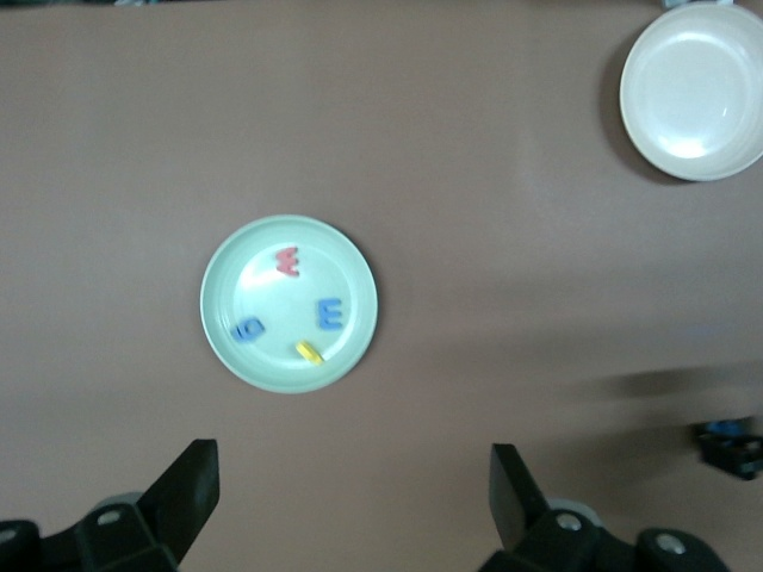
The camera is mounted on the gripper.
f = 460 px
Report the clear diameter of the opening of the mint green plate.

Approximately 0.191 m

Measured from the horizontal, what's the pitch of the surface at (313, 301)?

Approximately 4 deg

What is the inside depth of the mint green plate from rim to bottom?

Approximately 0.020 m

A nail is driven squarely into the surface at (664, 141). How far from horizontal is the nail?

Approximately 77 deg

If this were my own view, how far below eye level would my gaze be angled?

Approximately 87 deg

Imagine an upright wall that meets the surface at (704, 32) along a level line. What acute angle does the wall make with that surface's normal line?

Approximately 17 deg

